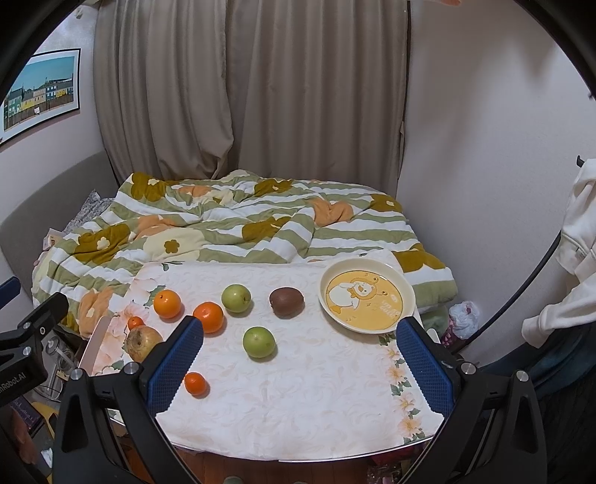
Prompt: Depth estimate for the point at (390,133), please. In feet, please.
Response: 4.2 feet

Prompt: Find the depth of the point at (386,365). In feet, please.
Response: 1.1 feet

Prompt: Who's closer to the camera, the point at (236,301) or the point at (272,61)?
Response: The point at (236,301)

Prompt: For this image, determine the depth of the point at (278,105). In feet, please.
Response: 4.0 feet

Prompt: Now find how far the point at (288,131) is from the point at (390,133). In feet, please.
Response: 2.2 feet

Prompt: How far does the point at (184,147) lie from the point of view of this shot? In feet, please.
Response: 4.1 feet

